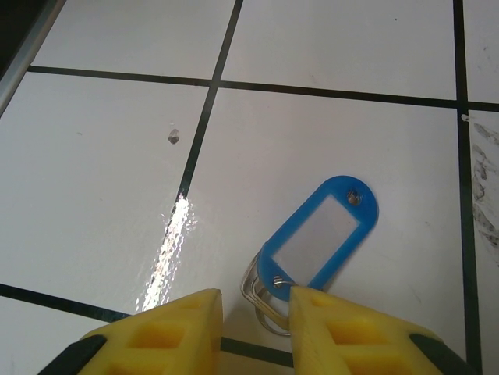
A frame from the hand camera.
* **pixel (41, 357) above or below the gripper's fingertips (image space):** below
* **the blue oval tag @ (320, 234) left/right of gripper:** right
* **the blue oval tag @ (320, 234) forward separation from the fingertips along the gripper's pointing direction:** 19 mm
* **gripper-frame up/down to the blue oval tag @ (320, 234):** 12 mm up
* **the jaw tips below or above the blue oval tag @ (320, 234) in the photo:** below
